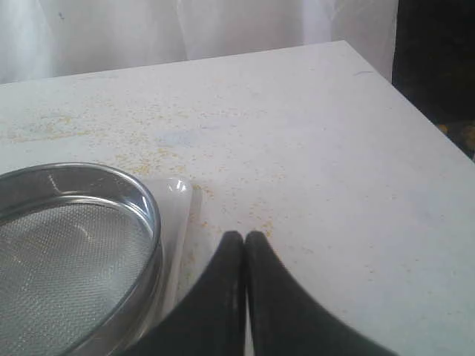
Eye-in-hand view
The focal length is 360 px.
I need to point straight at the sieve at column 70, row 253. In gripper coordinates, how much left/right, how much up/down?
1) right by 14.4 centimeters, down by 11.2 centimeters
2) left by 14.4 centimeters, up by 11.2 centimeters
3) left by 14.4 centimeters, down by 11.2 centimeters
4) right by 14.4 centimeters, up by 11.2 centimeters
3
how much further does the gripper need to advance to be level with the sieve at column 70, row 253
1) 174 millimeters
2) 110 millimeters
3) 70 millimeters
1
